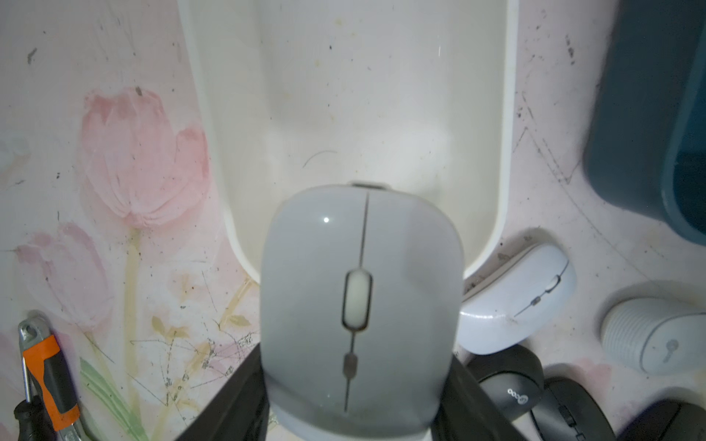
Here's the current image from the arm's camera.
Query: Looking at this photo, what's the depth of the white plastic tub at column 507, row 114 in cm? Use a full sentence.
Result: The camera is separated from the white plastic tub at column 507, row 114 by 12.7 centimeters.
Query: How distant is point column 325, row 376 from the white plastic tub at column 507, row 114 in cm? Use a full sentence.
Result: The white plastic tub at column 507, row 114 and point column 325, row 376 sit about 14.0 centimeters from each other.
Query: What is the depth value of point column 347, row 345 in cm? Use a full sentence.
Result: From the viewpoint of this photo, point column 347, row 345 is 6.7 centimeters away.
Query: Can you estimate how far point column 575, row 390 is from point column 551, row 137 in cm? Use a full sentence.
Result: Measured in 3D, the distance from point column 551, row 137 to point column 575, row 390 is 21.4 centimeters.
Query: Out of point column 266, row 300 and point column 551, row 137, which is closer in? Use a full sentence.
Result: Of point column 266, row 300 and point column 551, row 137, the shallower in depth is point column 266, row 300.
